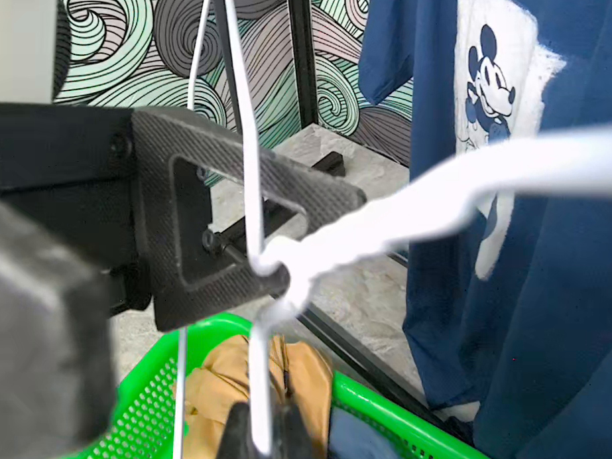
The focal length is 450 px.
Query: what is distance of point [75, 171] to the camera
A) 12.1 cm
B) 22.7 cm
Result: A) 12.1 cm
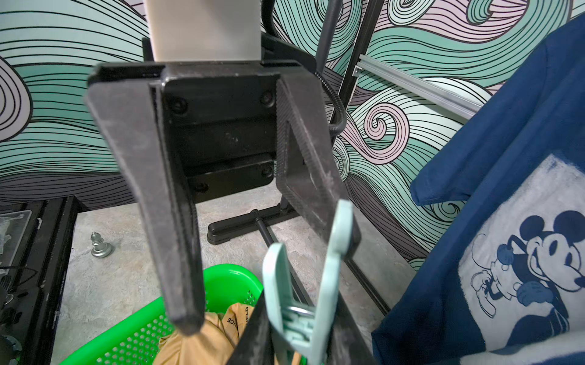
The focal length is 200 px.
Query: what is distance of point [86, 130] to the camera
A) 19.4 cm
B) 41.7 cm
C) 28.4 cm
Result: B) 41.7 cm
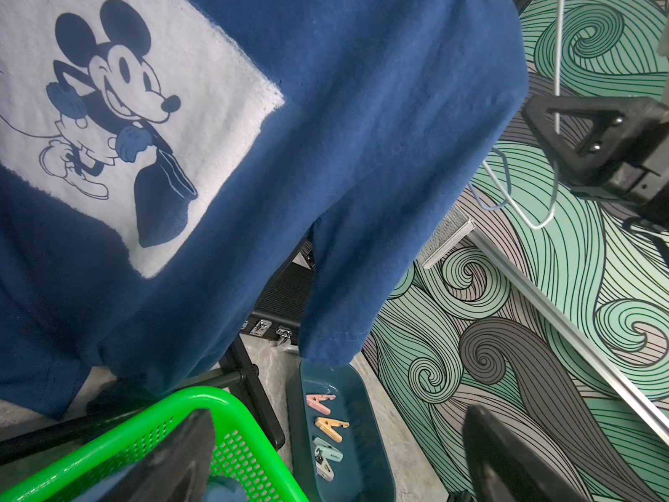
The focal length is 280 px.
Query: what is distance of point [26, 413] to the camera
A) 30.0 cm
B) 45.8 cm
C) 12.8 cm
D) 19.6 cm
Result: A) 30.0 cm
